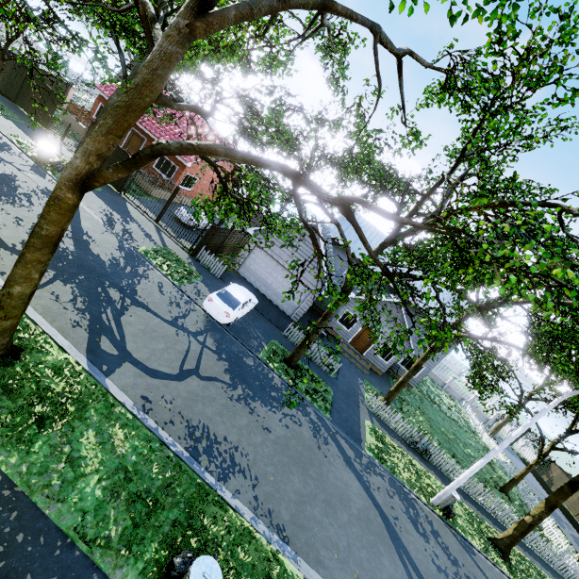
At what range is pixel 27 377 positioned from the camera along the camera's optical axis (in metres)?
7.14

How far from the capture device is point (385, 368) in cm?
2476

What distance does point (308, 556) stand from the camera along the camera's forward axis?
8260 millimetres

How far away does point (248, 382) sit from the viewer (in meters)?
12.8

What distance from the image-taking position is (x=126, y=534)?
598 centimetres

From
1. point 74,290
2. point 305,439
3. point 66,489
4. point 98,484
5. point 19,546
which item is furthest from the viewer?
point 305,439

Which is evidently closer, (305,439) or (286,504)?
(286,504)

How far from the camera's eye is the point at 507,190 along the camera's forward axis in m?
13.4

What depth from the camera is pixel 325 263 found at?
248 inches

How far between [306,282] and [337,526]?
42.9 ft

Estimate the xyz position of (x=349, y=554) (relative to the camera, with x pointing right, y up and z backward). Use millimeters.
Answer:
(1796, -7949, -9154)

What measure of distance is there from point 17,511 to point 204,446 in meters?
4.29

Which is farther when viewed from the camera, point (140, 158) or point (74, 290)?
point (74, 290)

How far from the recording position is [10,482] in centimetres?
548

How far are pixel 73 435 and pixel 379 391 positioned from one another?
1930cm

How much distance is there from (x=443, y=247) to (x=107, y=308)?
1082 centimetres

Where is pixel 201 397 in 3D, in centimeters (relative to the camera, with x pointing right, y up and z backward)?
(-299, -367, -1033)

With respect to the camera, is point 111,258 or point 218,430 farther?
point 111,258

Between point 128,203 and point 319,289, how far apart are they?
57.8 feet

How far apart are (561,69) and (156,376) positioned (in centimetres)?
1324

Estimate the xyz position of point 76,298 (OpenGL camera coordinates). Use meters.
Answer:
(-7.17, -0.30, -10.22)

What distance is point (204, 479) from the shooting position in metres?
8.02

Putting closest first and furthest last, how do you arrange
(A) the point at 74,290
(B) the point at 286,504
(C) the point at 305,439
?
1. (B) the point at 286,504
2. (A) the point at 74,290
3. (C) the point at 305,439
